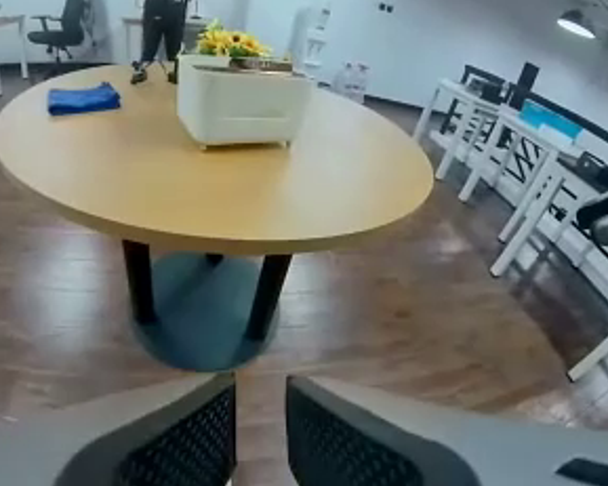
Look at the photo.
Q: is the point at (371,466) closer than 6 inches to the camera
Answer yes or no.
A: yes
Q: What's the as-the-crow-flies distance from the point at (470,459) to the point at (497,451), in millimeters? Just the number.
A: 7
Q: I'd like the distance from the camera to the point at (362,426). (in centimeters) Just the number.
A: 8
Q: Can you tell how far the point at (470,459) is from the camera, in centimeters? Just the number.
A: 6
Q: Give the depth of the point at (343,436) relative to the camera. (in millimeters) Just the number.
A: 81
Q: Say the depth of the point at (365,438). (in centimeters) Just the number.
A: 7
